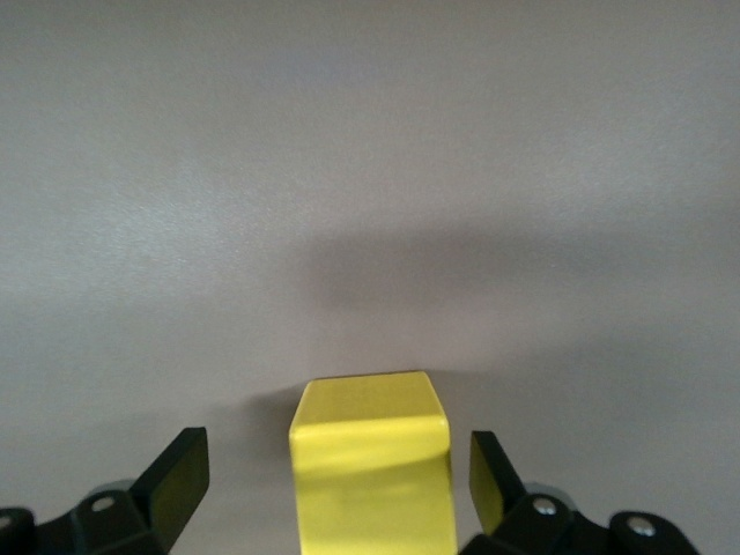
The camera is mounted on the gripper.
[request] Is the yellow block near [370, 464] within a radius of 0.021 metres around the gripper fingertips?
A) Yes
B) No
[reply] B
